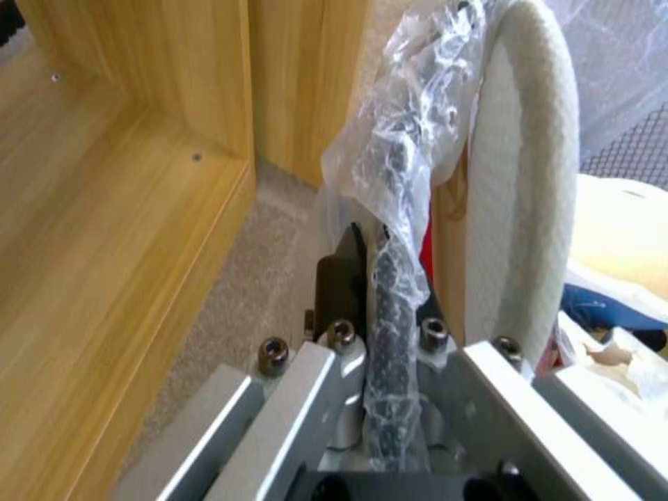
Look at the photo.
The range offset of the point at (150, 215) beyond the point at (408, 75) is 0.35 m.
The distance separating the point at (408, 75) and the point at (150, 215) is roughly 0.45 m.
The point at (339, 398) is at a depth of 0.10 m.
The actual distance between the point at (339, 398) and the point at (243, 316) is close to 0.46 m.
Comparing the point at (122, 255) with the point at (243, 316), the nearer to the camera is the point at (122, 255).
